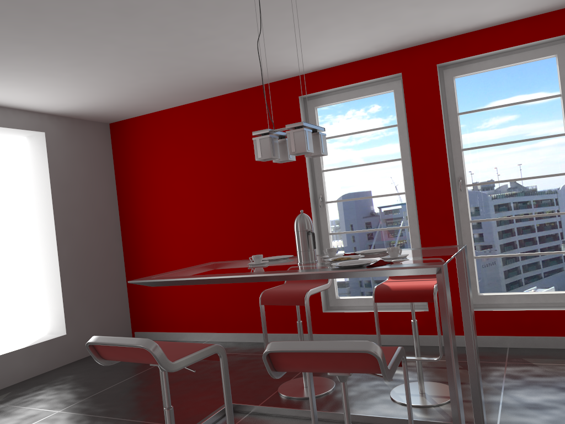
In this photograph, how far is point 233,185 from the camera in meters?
5.12

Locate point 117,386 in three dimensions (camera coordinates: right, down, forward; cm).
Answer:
(-139, 146, 411)

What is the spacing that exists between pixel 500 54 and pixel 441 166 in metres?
1.02

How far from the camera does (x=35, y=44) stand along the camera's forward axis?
3.30 m

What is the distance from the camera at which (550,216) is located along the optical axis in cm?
393

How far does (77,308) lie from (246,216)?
2.06 metres

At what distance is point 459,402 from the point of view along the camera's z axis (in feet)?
6.42

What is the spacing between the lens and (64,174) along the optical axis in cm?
523

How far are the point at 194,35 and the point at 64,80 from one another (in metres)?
1.40

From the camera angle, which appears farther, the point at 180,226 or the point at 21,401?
the point at 180,226

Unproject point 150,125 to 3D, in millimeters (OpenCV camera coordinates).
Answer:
(-1502, -986, 5585)

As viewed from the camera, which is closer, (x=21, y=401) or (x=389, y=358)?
(x=389, y=358)

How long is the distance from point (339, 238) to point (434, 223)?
0.94 metres

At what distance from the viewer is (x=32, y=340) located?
4910 mm

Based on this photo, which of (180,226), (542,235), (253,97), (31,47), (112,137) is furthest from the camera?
(112,137)

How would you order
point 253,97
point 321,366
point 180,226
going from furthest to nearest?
point 180,226 → point 253,97 → point 321,366

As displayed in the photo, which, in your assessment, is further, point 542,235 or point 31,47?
point 542,235

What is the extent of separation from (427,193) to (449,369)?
2.44m

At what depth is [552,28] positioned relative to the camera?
376 cm

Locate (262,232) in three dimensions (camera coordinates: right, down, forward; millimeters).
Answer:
(-200, 205, 4984)

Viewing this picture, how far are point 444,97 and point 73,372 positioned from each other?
4.28 meters

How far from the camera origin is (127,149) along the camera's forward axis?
576 centimetres

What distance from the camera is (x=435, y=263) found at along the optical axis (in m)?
2.02
